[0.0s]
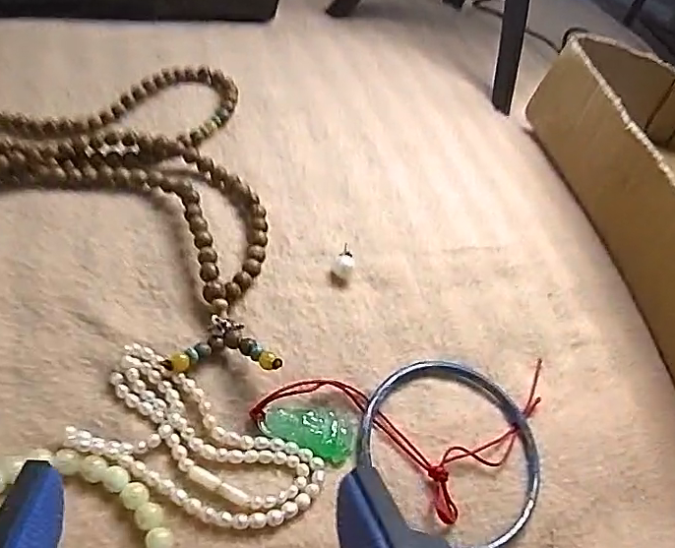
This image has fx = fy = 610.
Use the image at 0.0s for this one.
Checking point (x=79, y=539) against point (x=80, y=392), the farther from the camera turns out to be point (x=80, y=392).
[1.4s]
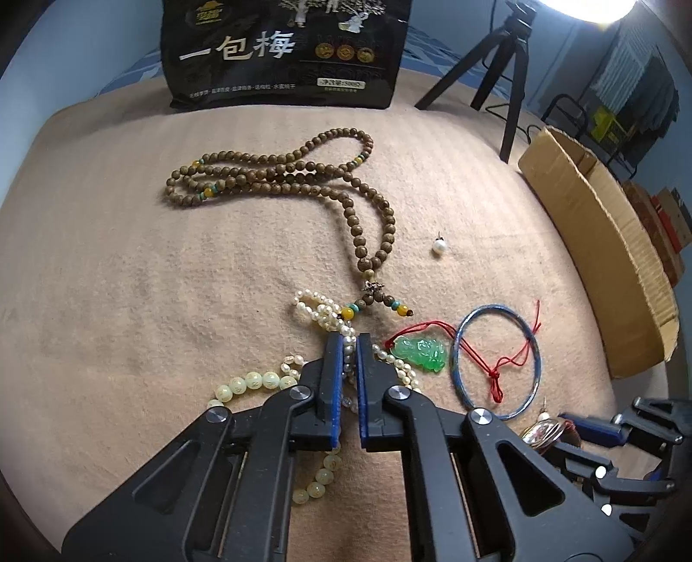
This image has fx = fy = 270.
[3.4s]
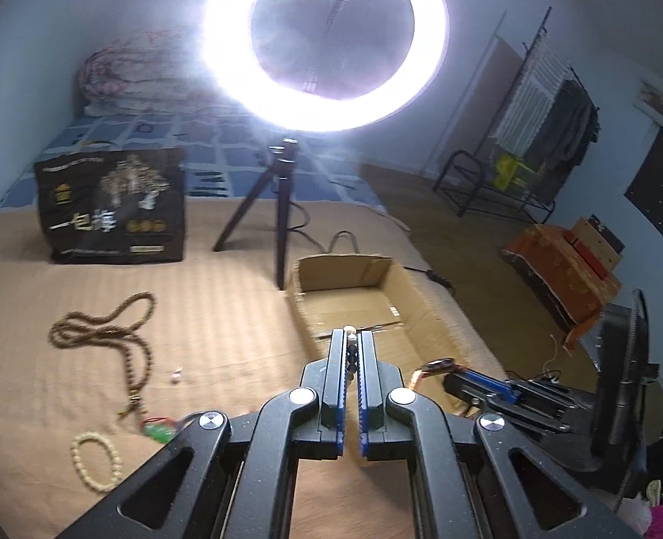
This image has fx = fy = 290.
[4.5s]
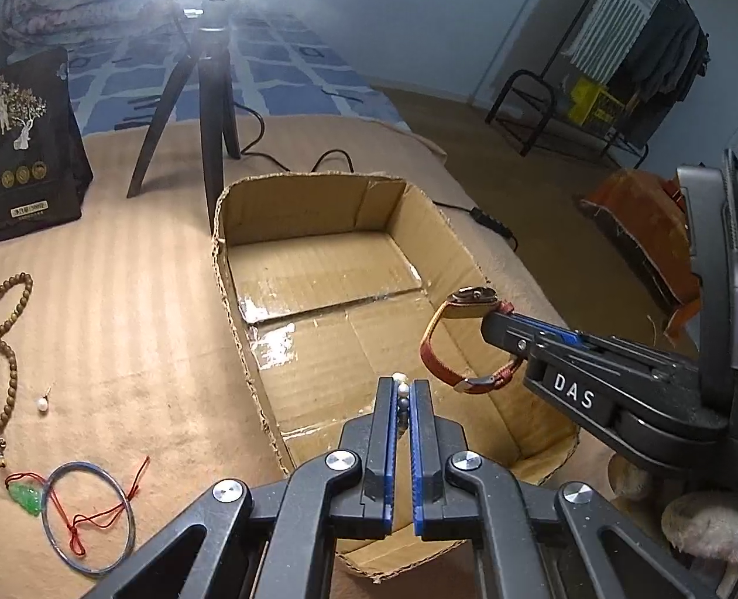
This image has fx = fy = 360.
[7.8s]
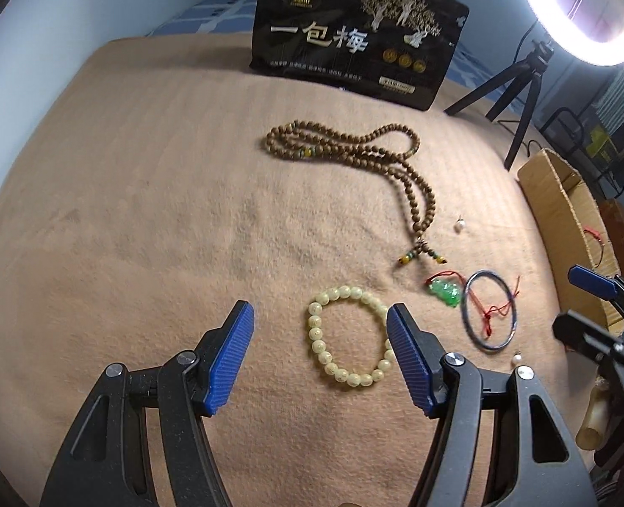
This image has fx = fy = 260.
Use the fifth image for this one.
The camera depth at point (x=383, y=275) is 172 mm.
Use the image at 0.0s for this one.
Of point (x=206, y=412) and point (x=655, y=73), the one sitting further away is point (x=655, y=73).
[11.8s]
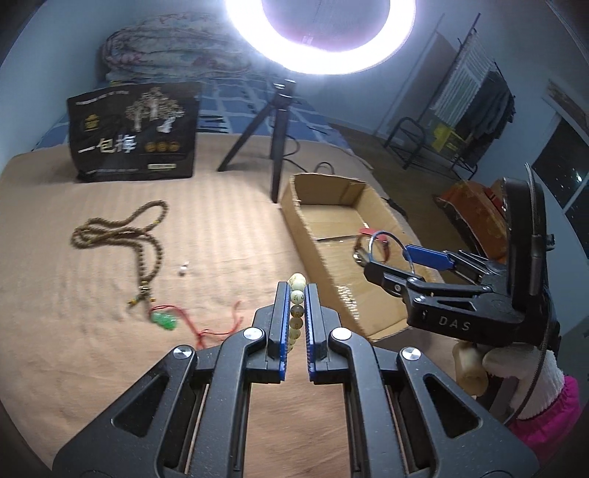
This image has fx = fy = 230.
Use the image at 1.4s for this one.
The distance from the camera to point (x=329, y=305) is 127 mm.
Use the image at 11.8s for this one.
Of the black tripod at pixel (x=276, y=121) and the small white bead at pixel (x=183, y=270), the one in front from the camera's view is the small white bead.
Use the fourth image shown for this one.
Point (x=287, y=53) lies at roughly 694 mm from the camera.
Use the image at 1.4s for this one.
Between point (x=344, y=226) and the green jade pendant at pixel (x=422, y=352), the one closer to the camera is the green jade pendant at pixel (x=422, y=352).
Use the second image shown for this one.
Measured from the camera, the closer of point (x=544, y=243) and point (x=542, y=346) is point (x=542, y=346).
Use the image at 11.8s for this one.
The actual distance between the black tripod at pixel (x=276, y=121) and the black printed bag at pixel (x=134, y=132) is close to 230 mm.
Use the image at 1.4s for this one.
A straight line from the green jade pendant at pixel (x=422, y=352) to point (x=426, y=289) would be 36 mm long.
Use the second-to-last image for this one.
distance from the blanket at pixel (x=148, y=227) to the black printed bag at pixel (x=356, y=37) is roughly 280 mm
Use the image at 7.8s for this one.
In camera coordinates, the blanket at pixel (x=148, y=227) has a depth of 151 mm.
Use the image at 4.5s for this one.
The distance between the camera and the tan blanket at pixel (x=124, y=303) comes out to 225 mm.
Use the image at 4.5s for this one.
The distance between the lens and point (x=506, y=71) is 1688 mm.
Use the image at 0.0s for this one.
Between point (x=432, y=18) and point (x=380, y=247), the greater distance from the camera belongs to point (x=432, y=18).
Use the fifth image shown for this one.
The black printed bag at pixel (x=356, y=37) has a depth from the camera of 213 mm.
